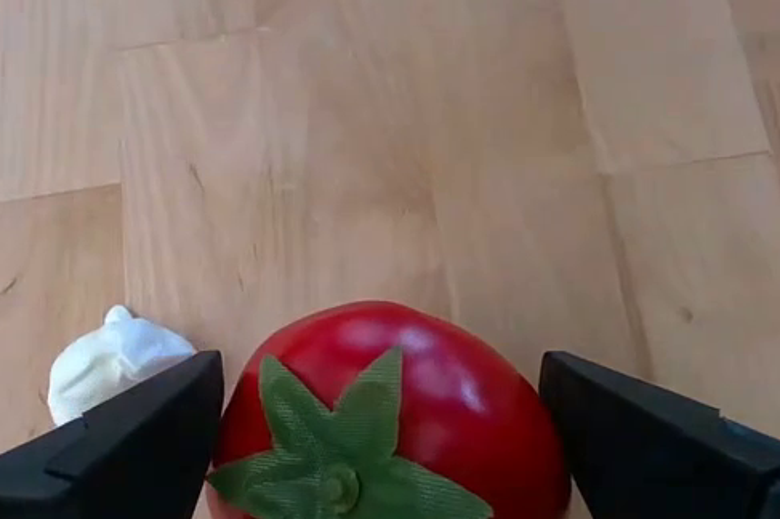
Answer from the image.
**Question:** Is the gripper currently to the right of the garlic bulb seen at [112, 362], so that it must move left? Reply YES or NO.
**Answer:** YES

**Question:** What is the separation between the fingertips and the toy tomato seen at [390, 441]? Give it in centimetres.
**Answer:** 3.0 cm

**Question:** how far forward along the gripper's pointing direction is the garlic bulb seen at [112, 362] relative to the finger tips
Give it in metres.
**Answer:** 0.006 m

